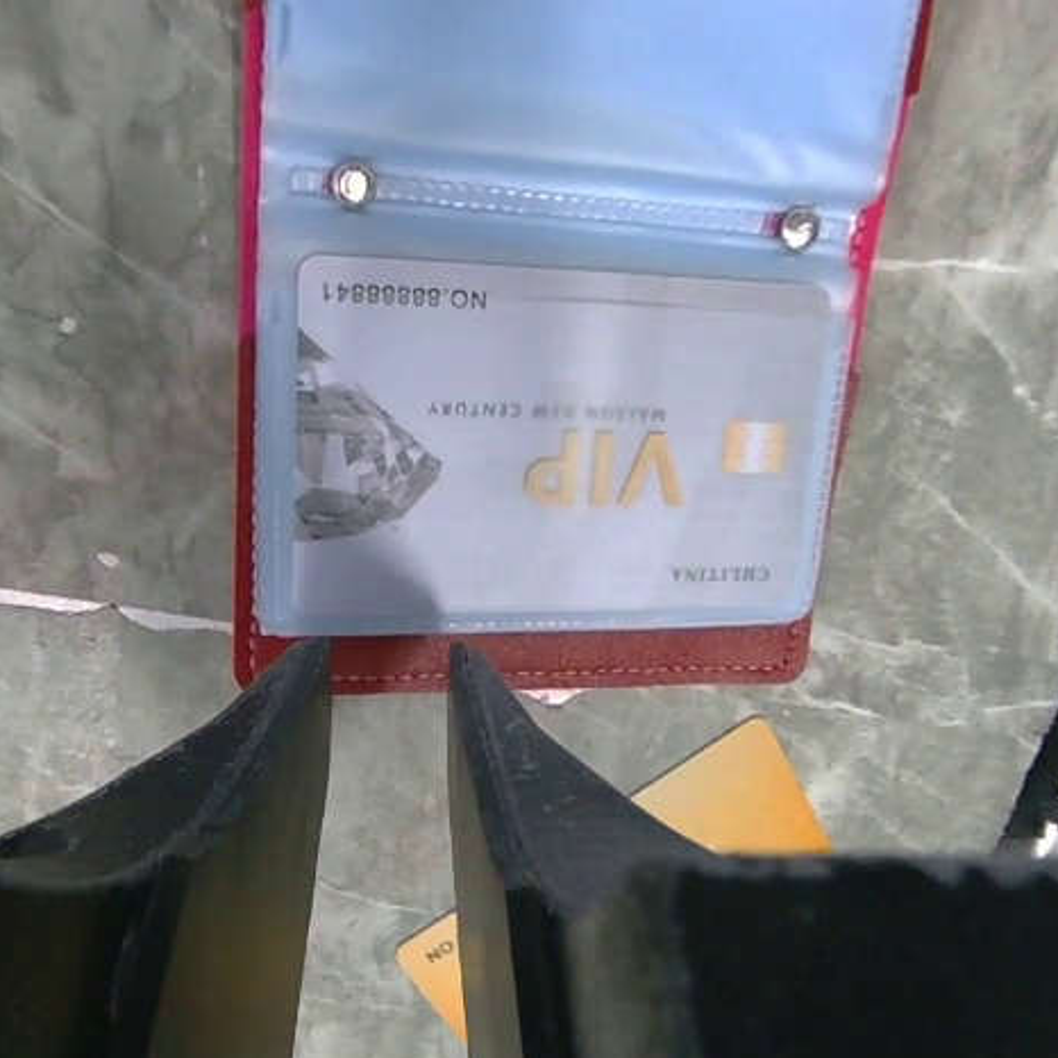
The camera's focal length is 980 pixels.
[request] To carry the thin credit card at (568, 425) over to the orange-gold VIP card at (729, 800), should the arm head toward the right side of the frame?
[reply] yes
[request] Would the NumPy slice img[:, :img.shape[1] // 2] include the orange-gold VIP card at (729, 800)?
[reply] no
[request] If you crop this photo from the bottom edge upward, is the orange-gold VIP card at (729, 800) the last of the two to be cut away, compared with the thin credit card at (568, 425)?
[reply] no
